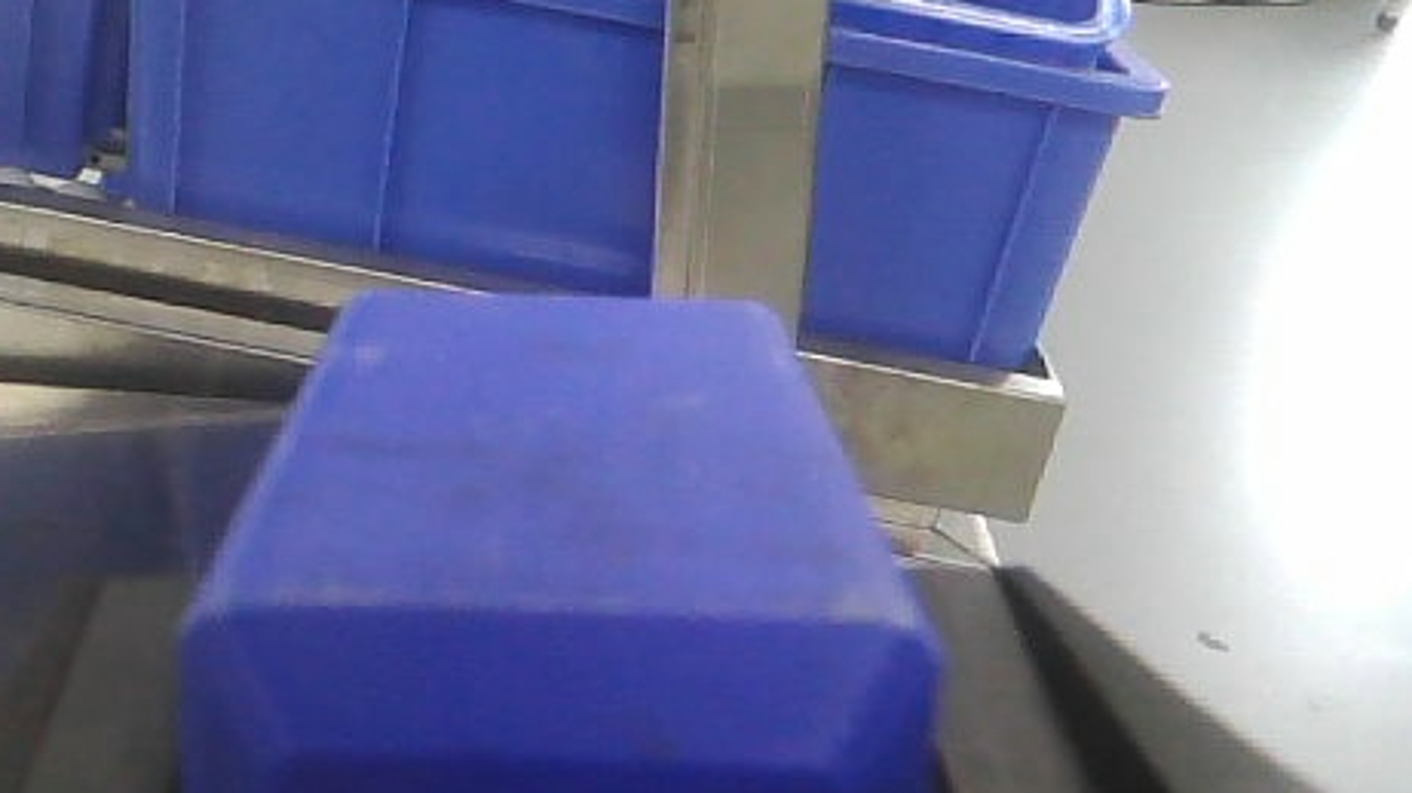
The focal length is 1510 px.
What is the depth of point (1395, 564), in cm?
187.9
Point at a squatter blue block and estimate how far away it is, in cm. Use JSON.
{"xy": [558, 635], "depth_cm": 7.8}
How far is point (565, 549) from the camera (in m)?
0.08
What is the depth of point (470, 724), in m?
0.08
